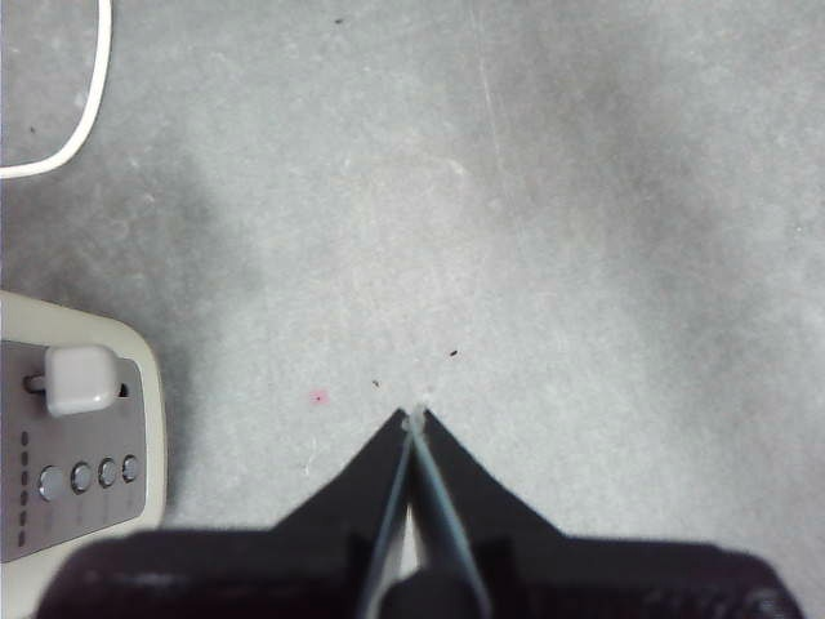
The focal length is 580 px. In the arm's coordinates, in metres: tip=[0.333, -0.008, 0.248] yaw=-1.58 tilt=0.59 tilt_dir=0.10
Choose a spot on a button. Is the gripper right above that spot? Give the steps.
Button: pixel (81, 377)
Where the gripper would land: (448, 431)
Offset right in the picture ≈ -0.145 m
Offset up in the picture ≈ 0.020 m
Picture right, in the arm's axes = (cos(yaw), sin(yaw)) = (cos(-1.58), sin(-1.58)) = (-0.009, -1.000)
Picture up, in the arm's axes = (-sin(yaw), cos(yaw)) = (1.000, -0.009)
Move = offset right × picture right + offset up × picture up = -0.145 × (-0.009, -1.000) + 0.020 × (1.000, -0.009) = (0.021, 0.145) m
Goal = tip + move = (0.333, -0.008) + (0.021, 0.145) = (0.354, 0.137) m
Length of the move = √(0.021² + 0.145²) = 0.147 m
Lined up (within 0.02 m)? 0.147 ≥ 0.02, so no
